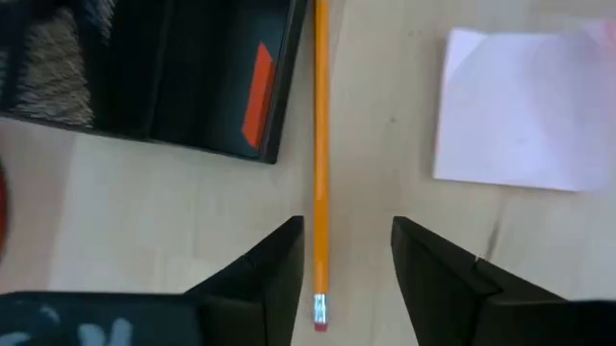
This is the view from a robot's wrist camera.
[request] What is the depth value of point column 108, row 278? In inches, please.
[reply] 6.9 inches
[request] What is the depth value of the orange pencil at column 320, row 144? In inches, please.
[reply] 6.5 inches
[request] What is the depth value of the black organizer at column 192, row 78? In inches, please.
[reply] 6.5 inches
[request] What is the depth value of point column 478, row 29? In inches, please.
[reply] 6.5 inches
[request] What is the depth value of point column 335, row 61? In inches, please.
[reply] 6.6 inches
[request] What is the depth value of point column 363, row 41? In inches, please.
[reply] 6.6 inches
